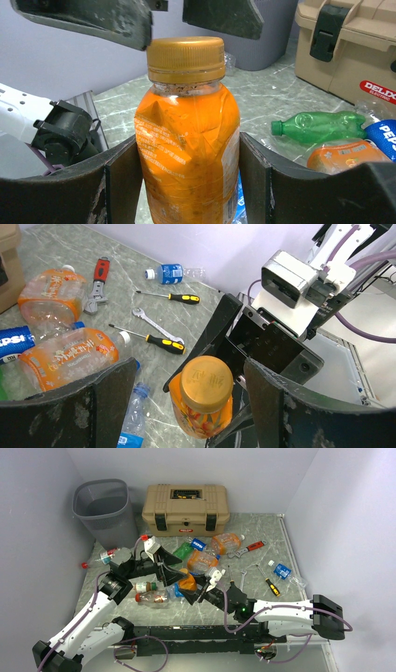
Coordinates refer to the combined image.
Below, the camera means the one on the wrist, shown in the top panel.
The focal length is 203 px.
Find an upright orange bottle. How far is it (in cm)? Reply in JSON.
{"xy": [186, 130], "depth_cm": 9.4}
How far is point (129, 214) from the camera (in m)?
0.106
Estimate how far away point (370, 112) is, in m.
0.367
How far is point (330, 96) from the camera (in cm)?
49.0
